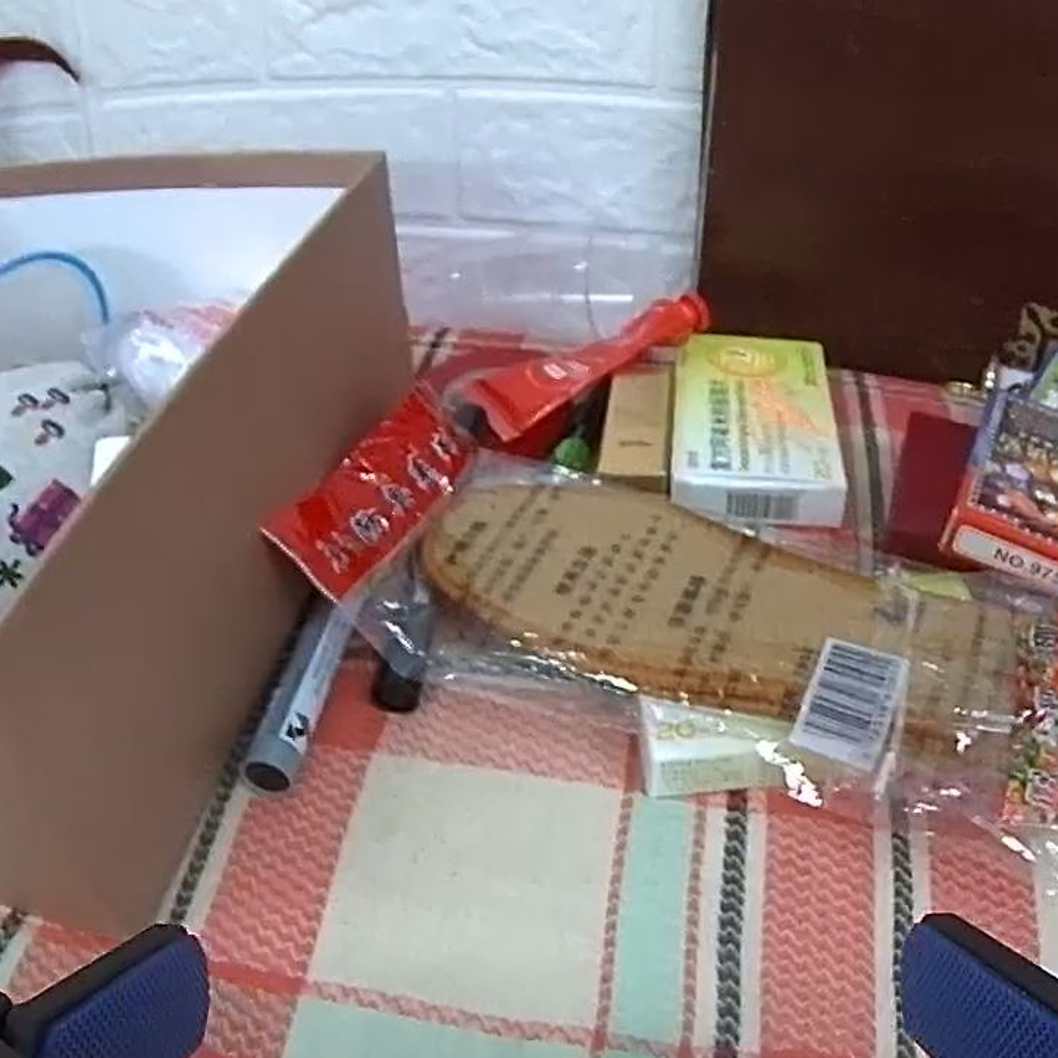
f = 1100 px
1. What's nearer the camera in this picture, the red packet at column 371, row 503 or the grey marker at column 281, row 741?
The grey marker sits closer.
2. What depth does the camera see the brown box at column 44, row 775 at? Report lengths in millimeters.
Around 230 millimeters.
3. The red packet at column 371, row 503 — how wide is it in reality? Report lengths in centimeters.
Maybe 3.6 centimeters.
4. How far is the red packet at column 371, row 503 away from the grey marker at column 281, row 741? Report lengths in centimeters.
9.3 centimeters
